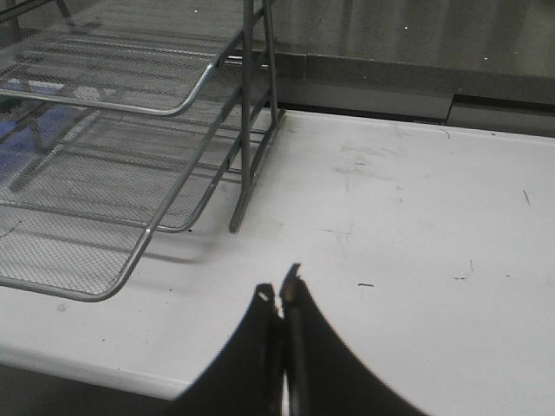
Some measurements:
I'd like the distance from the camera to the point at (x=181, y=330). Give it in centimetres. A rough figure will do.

I'd say 38 centimetres.

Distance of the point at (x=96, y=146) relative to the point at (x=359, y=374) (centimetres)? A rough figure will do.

I get 59 centimetres.

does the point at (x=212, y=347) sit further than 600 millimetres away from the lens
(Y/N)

N

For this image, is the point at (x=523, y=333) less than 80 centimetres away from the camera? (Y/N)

Y

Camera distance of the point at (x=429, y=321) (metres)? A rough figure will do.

Around 0.39 metres.

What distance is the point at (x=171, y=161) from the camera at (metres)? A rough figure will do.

It's 0.57 metres away.

